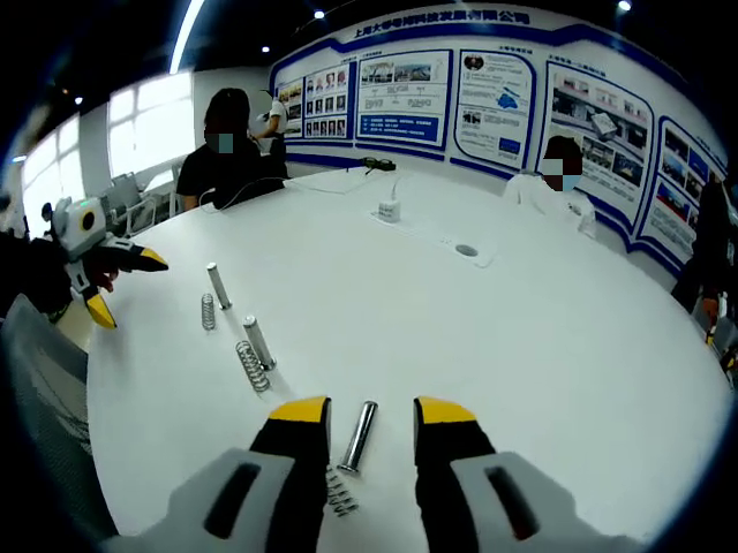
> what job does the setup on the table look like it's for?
Probably fitting springs onto metal pins.
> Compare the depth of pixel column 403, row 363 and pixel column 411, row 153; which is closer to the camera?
Pixel column 403, row 363
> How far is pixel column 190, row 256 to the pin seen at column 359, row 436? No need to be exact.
408 mm
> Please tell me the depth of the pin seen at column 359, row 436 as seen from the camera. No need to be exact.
146 mm
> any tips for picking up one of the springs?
Grip gently so it doesn't squash or ping away.
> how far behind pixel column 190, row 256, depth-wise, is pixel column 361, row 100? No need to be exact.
1849 mm
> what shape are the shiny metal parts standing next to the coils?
They're slim cylinders with a wider flange at one end.
